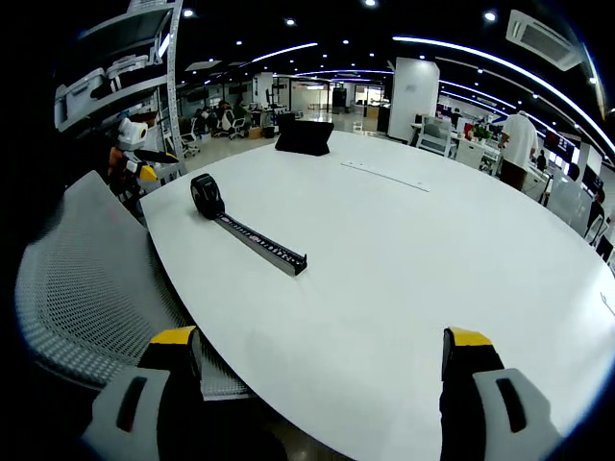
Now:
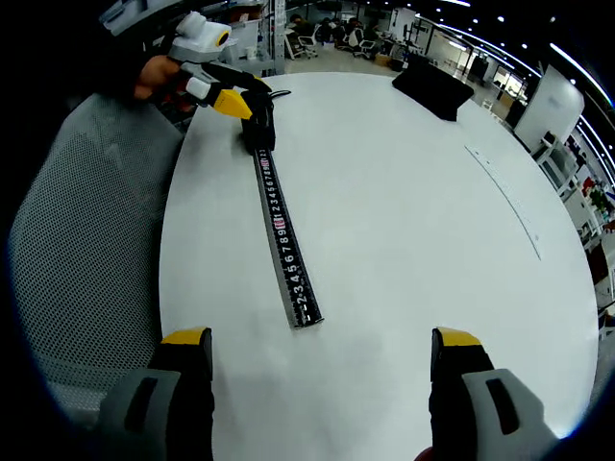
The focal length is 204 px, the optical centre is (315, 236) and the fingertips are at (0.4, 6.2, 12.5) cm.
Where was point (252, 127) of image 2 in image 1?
[204, 203]
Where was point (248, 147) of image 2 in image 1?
[207, 215]
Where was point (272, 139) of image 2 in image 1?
[222, 206]
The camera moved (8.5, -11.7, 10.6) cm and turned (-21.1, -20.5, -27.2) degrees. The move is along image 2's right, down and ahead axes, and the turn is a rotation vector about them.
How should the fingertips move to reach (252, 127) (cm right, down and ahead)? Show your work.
Match in image 1: (204, 203)
Lens distortion: large, but it mostly cancels out here
With the camera's turn undone = (204, 203) rotated by (21.1, 20.5, 27.2) degrees = (320, 92)
Shift in x = 320 − 252 = 68 px
Pixels from centre = 320 − 315 = 5 px
Depth = (focal length × move right − pixels from centre × move ahead) / shift = (204 × 8.5 − 5 × 10.6) / 68 = (1734 − 53) / 68 = 1681 / 68 = 24.7 cm
Right of the camera ≈ -8.8 cm
Down from the camera ≈ -15.3 cm
Offset = (right, down, depth) − fingertips = (-8.8, -15.3, 24.7) − (0.4, 6.2, 12.5) = (-9.2, -21.5, 12.2) cm
Would the fingertips close on that exact spot? no
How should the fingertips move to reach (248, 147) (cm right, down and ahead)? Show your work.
Match in image 1: (207, 215)
Lens distortion: too large to triangulate
Depth by eye ≈ 26.6 cm
Right of the camera ≈ -9.7 cm
Down from the camera ≈ -12.9 cm
Offset = (right, down, depth) − fingertips = (-9.7, -12.9, 26.6) − (0.4, 6.2, 12.5) = (-10.1, -19.1, 14.1) cm
Would the fingertips close on that exact spot? no
